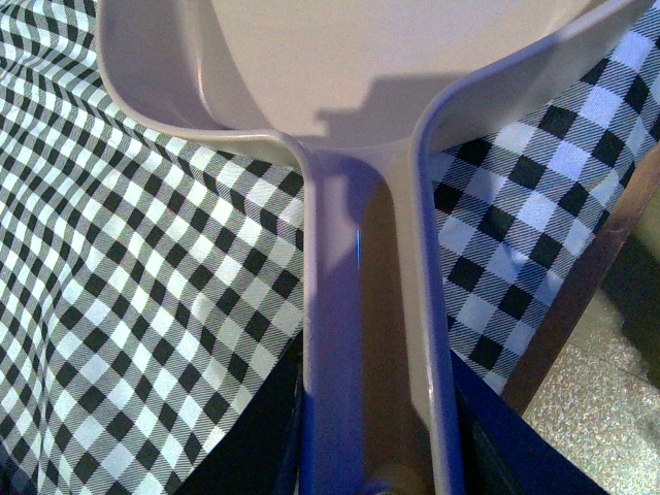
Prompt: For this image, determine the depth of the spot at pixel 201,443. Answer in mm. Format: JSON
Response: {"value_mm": 176}

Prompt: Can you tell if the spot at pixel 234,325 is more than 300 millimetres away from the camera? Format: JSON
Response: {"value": false}

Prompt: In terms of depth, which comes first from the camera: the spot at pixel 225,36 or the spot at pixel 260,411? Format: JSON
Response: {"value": "spot at pixel 260,411"}

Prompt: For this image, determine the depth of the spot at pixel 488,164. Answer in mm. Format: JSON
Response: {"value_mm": 147}

